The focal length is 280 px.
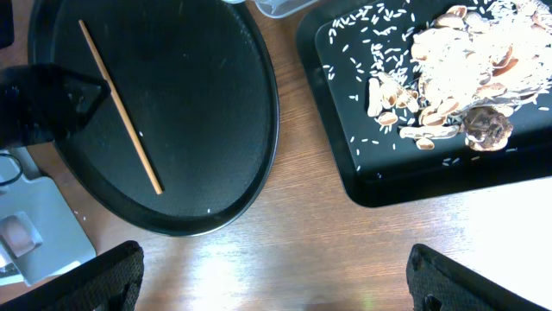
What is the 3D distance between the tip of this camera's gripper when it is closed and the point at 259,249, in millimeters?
304

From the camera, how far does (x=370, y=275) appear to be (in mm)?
340

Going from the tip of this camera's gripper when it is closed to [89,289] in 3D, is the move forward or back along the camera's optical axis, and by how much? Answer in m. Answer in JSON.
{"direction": "back", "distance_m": 0.026}

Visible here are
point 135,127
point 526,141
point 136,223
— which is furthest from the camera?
point 136,223

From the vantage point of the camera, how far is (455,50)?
0.762ft

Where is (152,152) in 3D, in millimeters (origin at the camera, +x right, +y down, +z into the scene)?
(-166, -3, 383)

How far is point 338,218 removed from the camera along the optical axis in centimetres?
32.9

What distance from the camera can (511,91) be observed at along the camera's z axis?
229mm

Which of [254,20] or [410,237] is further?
[410,237]

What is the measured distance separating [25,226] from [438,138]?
1.920 feet

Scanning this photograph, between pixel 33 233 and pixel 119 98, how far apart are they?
27.5cm

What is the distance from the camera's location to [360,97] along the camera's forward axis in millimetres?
274

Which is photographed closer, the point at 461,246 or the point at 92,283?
the point at 92,283

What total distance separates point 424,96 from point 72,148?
0.48 m

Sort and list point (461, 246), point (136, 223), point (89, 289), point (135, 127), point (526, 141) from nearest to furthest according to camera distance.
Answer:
point (89, 289), point (526, 141), point (461, 246), point (135, 127), point (136, 223)

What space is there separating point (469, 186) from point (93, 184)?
19.20 inches

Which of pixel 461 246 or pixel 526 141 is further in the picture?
pixel 461 246

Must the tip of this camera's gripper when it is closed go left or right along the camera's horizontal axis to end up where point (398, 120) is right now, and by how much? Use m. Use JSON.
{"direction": "right", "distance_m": 0.121}

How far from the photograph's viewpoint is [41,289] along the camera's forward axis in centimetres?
6.1

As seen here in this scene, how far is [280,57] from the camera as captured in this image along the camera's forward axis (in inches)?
11.42

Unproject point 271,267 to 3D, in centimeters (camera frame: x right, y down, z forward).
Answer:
(-0.3, 15.5, 38.7)

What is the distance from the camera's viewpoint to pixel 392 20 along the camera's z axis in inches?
9.65

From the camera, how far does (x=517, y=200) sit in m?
0.26

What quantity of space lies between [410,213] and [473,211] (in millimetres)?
58

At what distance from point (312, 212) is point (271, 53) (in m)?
0.19

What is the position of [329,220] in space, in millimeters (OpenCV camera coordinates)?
(67, 78, 333)

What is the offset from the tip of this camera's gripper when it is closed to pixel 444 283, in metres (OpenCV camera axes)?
(0.046, 0.000, -0.020)
